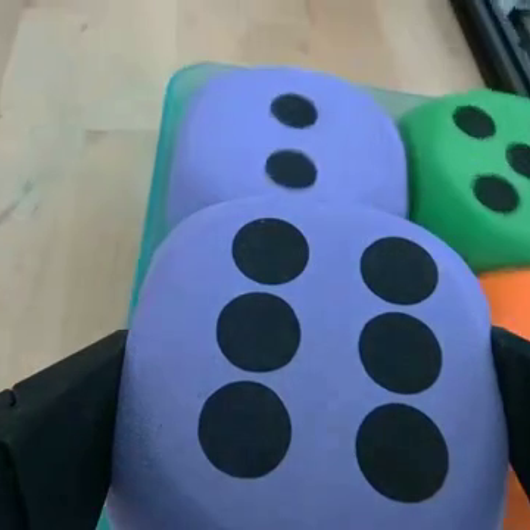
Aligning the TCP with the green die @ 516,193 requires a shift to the right.
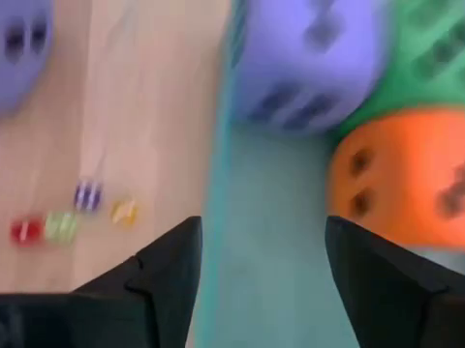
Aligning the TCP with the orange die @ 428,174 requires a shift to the right.
